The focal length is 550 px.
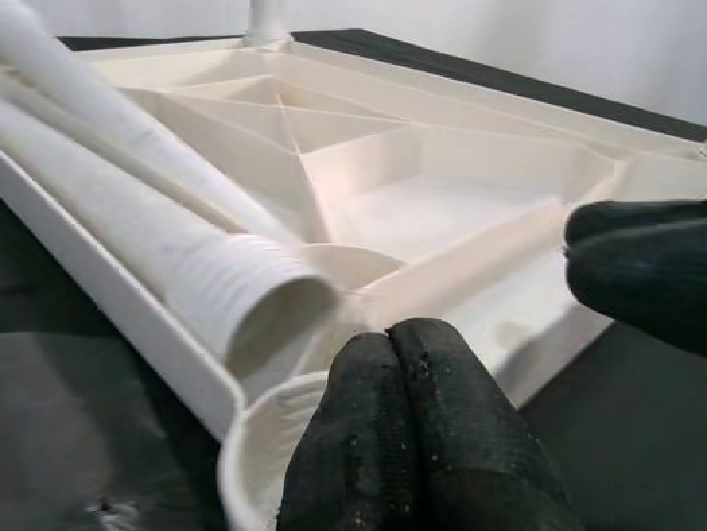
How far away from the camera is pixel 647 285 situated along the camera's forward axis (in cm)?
10.3

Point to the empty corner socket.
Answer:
(260, 437)

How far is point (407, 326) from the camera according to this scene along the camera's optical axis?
8.7 cm

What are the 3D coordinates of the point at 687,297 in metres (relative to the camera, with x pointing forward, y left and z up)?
(0.098, -0.061, -0.006)

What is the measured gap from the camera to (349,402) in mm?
67

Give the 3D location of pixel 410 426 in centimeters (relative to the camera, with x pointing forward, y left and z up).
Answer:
(6.5, -0.7, -1.9)

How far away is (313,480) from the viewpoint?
0.059 meters

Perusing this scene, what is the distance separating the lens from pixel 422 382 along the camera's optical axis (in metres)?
0.071

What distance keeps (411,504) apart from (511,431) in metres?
0.014

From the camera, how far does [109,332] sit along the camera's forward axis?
0.627ft

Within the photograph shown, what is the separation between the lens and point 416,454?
0.062m

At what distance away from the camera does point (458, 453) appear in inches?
2.35
